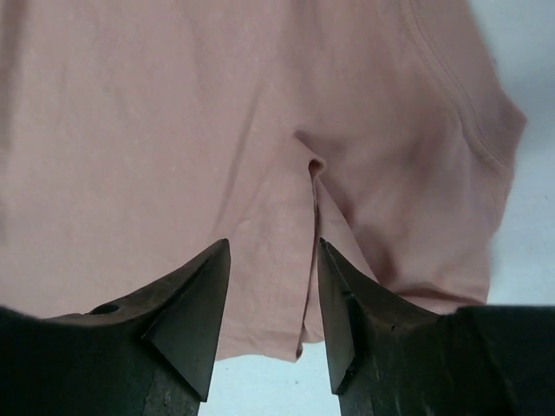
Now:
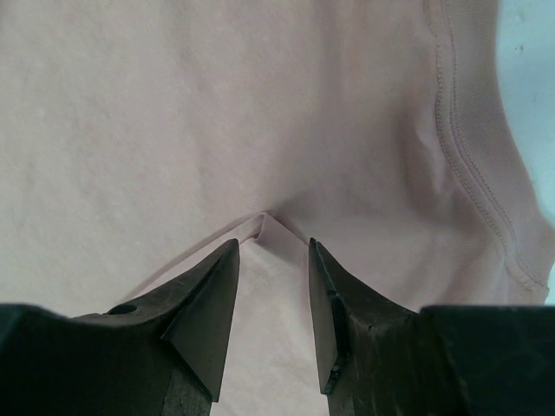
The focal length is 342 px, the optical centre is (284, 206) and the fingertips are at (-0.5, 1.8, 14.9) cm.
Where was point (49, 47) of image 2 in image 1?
out of view
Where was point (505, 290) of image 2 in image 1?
[467, 167]
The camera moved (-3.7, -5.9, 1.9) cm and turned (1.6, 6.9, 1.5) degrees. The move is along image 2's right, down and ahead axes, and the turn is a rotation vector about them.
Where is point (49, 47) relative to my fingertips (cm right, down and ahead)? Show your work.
Match in image 1: out of view, so can't triangulate
Depth by eye ≈ 15.4 cm
Right of the camera ≈ -10.7 cm
Down from the camera ≈ -7.3 cm
From the fingertips = (right, down, depth) − fingertips = (-10.7, -7.3, 15.4) − (-0.5, 1.8, 14.9) = (-10.2, -9.1, 0.5) cm
Between the fingers? no
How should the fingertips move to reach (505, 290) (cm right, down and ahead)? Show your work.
Match in image 1: (467, 167)
Lens distortion: small
With the camera's turn undone = (467, 167) rotated by (-1.6, -6.9, -1.5) degrees = (416, 175)
Disparity in y = 175 − 290 = -115 px
Pixels from centre = 175 − 206 = -31 px
Depth = (focal length × move down − pixels from centre × move ahead) ÷ disparity = (342 × (-5.9) − (-31) × 1.9) ÷ (-115) = (-2017.8 − (-58.9)) ÷ (-115) = -1958.9 ÷ (-115) = 17.0 cm
Right of the camera ≈ 11.1 cm
Down from the camera ≈ 4.3 cm
From the fingertips = (right, down, depth) − fingertips = (11.1, 4.3, 17.0) − (-0.5, 1.8, 14.9) = (11.6, 2.5, 2.1) cm
Between the fingers? no
